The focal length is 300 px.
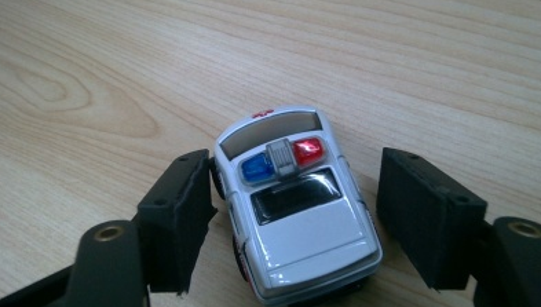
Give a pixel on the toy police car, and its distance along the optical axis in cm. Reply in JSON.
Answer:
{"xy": [296, 207], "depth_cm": 7.5}

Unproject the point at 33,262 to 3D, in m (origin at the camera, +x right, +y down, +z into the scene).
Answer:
(-0.088, 0.041, 0.111)

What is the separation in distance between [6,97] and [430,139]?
0.187 metres

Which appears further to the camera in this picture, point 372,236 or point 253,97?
point 253,97

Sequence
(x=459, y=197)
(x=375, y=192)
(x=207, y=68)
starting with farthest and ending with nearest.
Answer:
(x=207, y=68)
(x=375, y=192)
(x=459, y=197)

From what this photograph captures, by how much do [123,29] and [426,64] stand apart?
142 mm

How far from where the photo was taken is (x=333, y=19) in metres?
0.137

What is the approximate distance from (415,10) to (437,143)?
0.065 metres

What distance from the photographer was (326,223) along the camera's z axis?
73 mm

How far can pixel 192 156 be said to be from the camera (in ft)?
0.289

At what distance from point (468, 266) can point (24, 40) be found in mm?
203

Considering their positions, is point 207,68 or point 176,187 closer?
point 176,187

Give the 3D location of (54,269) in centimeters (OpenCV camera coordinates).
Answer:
(-7.9, 4.2, 10.9)

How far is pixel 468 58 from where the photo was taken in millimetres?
125

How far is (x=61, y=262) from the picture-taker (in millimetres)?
110

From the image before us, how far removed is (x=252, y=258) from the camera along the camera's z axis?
0.242 feet

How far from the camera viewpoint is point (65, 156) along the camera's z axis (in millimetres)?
125

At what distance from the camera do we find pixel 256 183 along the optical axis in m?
0.077
